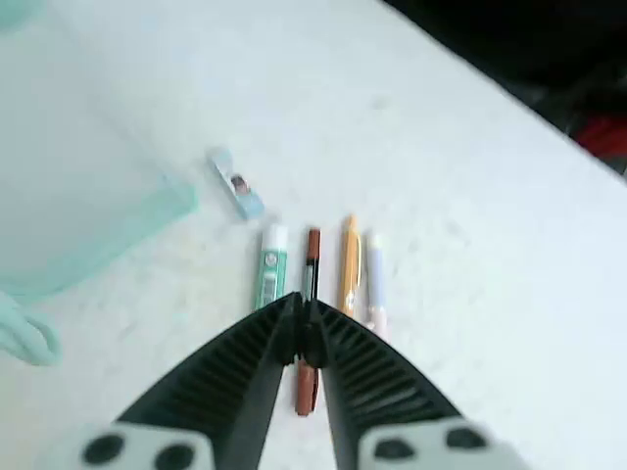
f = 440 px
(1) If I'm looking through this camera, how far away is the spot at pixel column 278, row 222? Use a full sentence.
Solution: The distance between the lens and the spot at pixel column 278, row 222 is 34.4 centimeters.
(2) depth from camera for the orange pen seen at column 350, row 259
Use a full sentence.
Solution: The orange pen seen at column 350, row 259 sits 34.2 centimeters from the camera.
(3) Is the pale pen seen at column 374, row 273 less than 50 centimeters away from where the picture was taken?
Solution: yes
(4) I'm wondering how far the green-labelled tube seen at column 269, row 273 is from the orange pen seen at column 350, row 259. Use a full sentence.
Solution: distance from the orange pen seen at column 350, row 259 to the green-labelled tube seen at column 269, row 273 is roughly 6.5 centimeters
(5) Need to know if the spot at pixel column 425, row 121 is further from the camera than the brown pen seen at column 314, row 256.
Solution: yes
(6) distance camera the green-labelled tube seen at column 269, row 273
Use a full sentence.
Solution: The green-labelled tube seen at column 269, row 273 appears at a camera distance of 31.7 centimeters.
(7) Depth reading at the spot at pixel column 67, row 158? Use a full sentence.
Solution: The spot at pixel column 67, row 158 lies at roughly 31.8 centimeters from the camera.
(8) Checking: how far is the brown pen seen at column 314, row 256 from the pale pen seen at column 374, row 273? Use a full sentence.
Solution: The actual distance between the brown pen seen at column 314, row 256 and the pale pen seen at column 374, row 273 is close to 5.1 centimeters.
